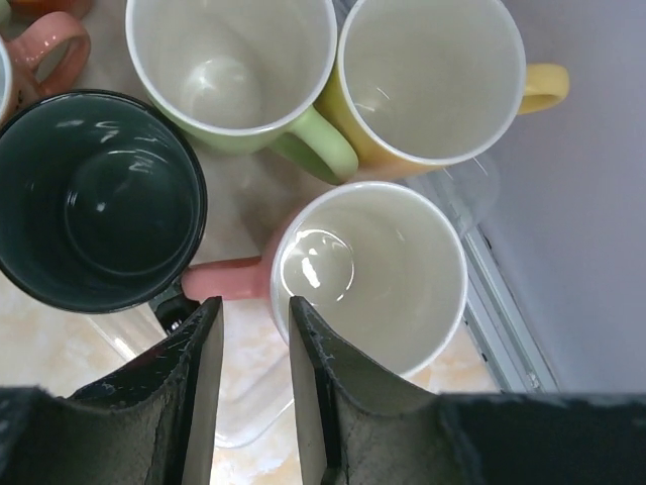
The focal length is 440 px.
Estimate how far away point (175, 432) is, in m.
0.068
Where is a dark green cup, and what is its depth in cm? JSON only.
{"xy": [90, 199], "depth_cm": 25.3}
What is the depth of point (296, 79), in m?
0.210
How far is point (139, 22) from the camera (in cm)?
16.4
